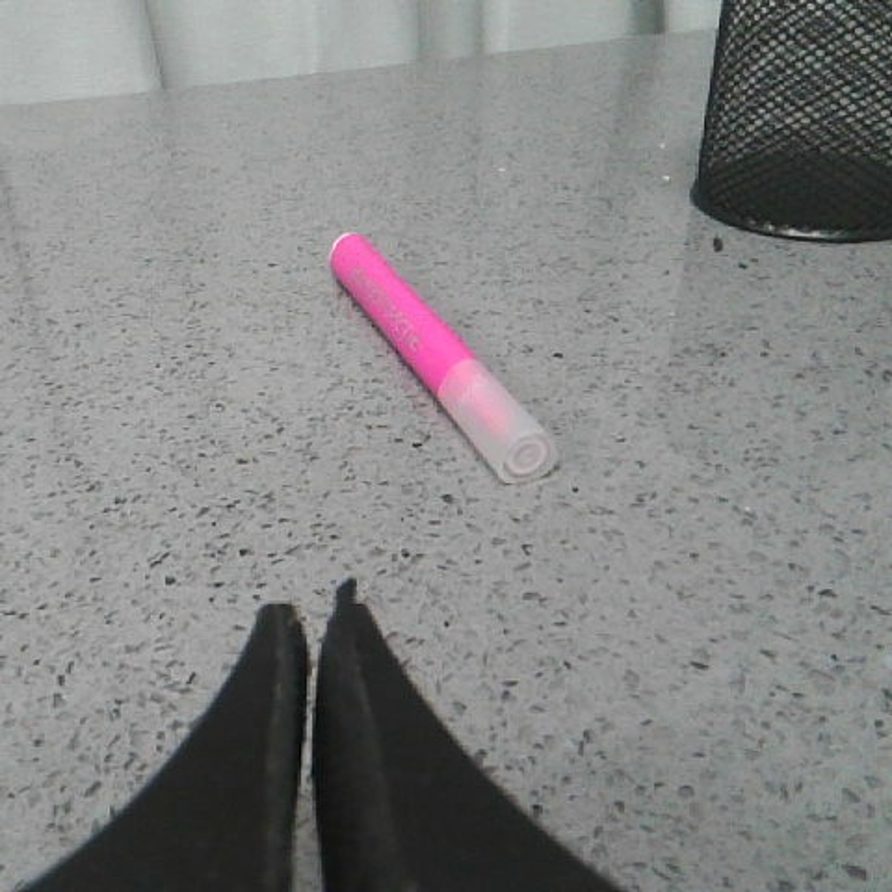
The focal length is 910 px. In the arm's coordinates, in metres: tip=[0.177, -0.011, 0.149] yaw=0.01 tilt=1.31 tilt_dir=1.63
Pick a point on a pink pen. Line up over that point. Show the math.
Pink pen: pixel (433, 352)
Spot straight below the gripper: (352, 869)
Offset right in the image: about 0.027 m
Offset up in the image: about 0.135 m
Image right, in the arm's axes = (cos(yaw), sin(yaw)) = (cos(0.01), sin(0.01)) = (1.000, 0.010)
Image up, in the arm's axes = (-sin(yaw), cos(yaw)) = (-0.010, 1.000)
Move = offset right * image right + offset up * image up = 0.027 * (1.000, 0.010) + 0.135 * (-0.010, 1.000) = (0.026, 0.135) m
New position = tip + move = (0.177, -0.011) + (0.026, 0.135) = (0.203, 0.124) m
Distance to move = sqrt(0.026^2 + 0.135^2) = 0.137 m
Lined up before moving (within 0.02 m)? 0.137 >= 0.02, so no
